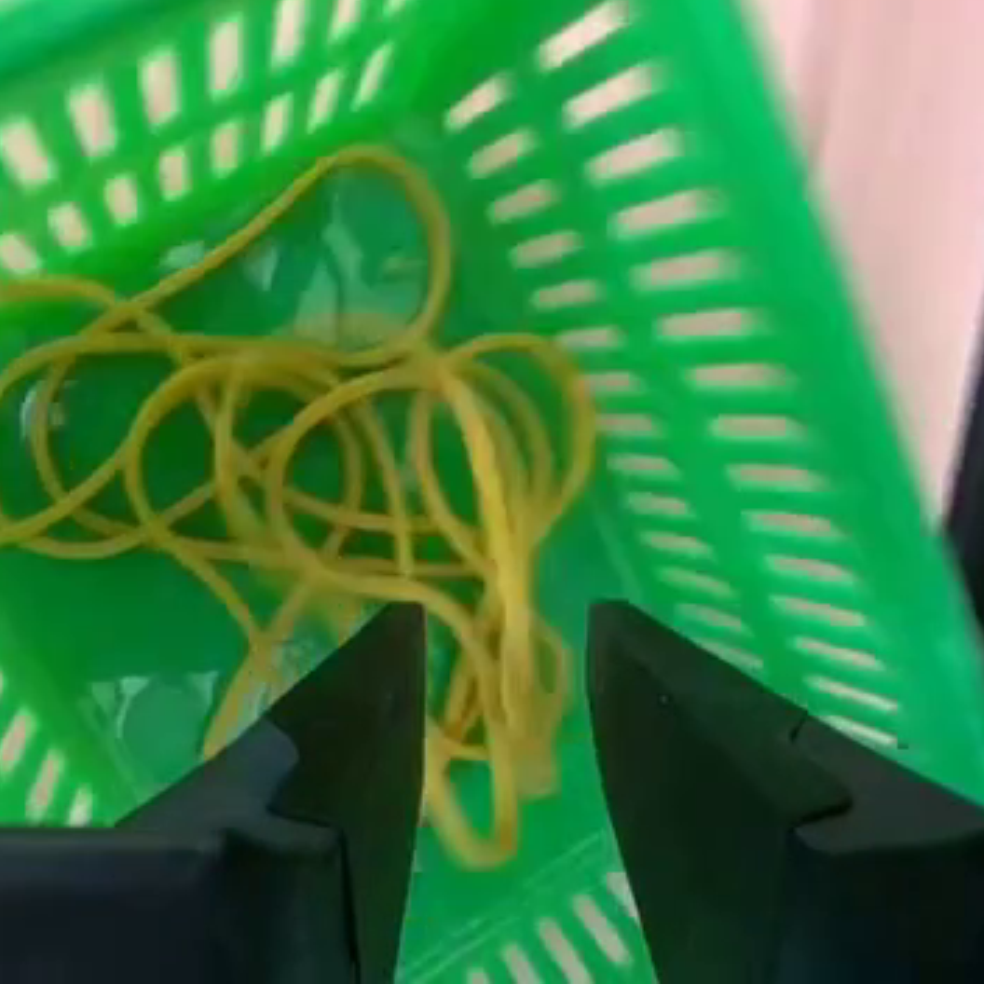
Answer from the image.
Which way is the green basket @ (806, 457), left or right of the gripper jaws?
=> right
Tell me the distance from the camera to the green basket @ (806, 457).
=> 0.104 meters
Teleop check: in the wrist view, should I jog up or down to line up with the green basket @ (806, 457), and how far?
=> 0.023 meters up
